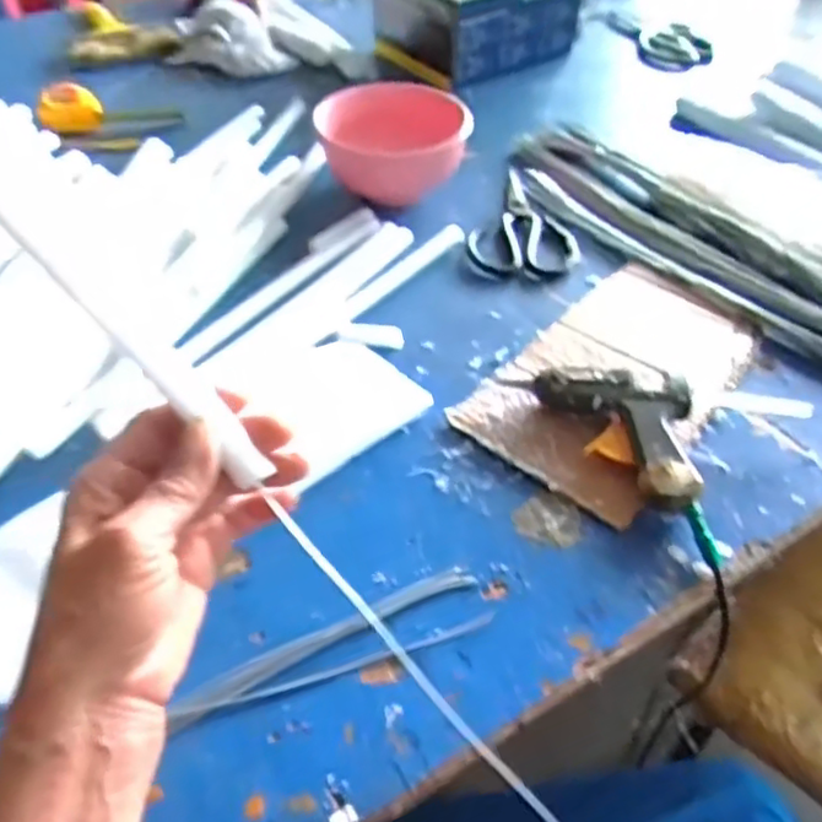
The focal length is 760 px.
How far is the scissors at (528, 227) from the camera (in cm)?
74.0
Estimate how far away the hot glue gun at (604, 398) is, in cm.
54.2
